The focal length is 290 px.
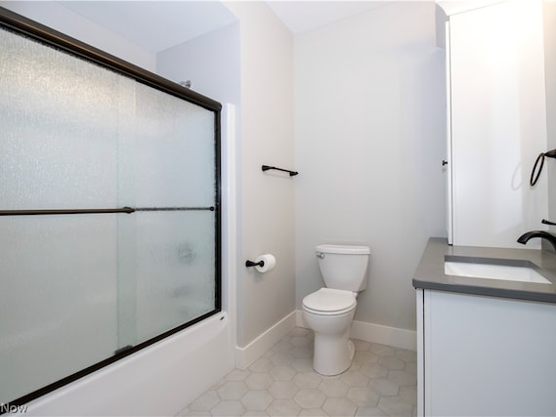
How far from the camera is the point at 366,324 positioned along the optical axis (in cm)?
226

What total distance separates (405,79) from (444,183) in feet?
2.67

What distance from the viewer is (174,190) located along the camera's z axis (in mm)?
1659

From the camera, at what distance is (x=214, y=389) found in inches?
66.2

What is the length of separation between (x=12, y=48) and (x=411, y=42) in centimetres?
229

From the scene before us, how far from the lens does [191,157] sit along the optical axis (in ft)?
5.80

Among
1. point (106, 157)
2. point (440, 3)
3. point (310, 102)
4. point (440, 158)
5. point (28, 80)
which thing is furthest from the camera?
point (310, 102)

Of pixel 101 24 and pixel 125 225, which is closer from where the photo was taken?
pixel 125 225

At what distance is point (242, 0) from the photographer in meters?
1.92

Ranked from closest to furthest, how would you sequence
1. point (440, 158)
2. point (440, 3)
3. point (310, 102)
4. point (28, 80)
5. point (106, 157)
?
point (28, 80)
point (106, 157)
point (440, 3)
point (440, 158)
point (310, 102)

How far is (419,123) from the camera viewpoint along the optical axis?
208 cm

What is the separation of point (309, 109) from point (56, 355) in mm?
2251

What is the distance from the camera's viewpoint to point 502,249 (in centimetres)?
151

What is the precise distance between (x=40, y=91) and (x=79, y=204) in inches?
17.7

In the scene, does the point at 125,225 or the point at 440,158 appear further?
the point at 440,158

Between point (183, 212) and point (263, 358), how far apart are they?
3.78 ft

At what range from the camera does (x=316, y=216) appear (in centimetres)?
246

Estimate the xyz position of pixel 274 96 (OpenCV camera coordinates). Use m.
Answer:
(-0.03, -0.87, 2.25)

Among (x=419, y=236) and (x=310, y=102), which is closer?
(x=419, y=236)

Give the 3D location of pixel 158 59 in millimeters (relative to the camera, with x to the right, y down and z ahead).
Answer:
(-969, -1217, 2377)

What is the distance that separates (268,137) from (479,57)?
1.35 metres

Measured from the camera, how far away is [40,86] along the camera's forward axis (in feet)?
3.66

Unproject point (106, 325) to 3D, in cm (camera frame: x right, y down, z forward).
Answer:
(-77, 53, 131)
